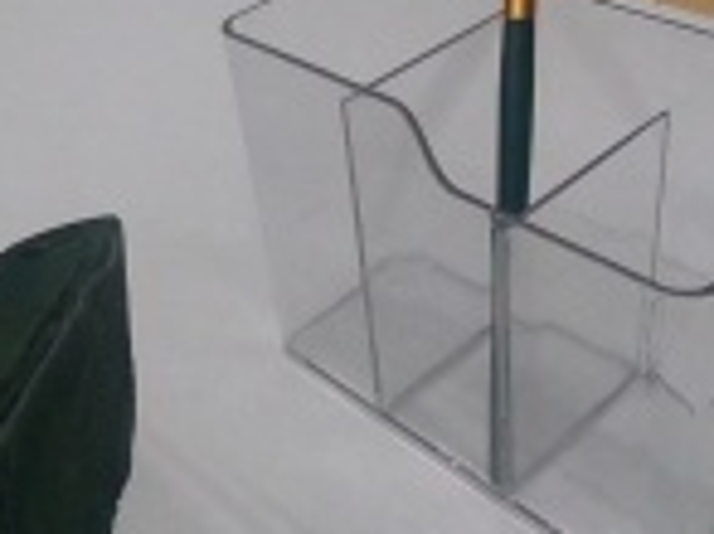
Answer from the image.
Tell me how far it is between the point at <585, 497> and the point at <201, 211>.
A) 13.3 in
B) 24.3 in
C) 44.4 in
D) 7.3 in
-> D)
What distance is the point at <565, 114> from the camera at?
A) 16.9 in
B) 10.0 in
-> B)
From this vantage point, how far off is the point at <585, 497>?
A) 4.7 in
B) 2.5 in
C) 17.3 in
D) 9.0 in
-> D)
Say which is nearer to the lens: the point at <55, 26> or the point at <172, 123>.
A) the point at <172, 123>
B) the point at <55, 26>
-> A)
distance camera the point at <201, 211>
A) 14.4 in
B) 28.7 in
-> A)
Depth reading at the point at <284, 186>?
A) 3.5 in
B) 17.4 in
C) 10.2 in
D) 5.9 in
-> C)
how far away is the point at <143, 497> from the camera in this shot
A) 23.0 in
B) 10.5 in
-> B)
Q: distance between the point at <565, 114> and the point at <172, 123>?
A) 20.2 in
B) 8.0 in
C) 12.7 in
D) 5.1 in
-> B)
